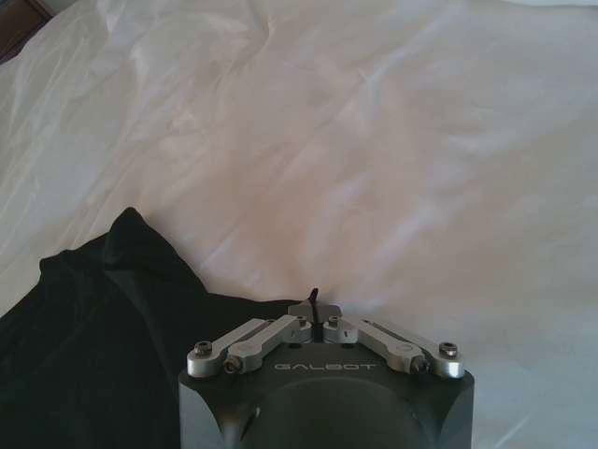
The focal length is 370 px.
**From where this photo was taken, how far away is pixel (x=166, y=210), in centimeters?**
Approx. 33.4 centimeters

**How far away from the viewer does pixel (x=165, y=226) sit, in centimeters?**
Approx. 32.4 centimeters

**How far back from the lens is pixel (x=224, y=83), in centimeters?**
Approx. 39.2 centimeters

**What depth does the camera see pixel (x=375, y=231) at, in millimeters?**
Approx. 219 millimeters

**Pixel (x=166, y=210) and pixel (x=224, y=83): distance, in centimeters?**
Approx. 15.6 centimeters

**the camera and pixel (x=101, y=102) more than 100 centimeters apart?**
No

